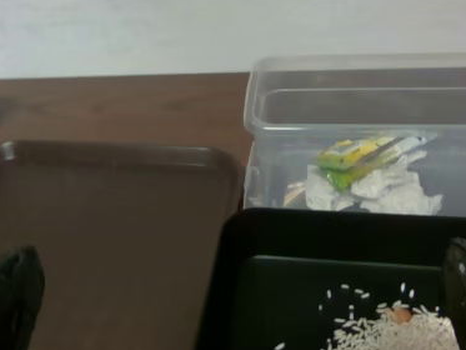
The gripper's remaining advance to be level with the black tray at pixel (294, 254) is 16.8 cm.
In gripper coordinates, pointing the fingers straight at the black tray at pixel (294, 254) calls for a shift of 4.5 cm to the right and 14.2 cm down.
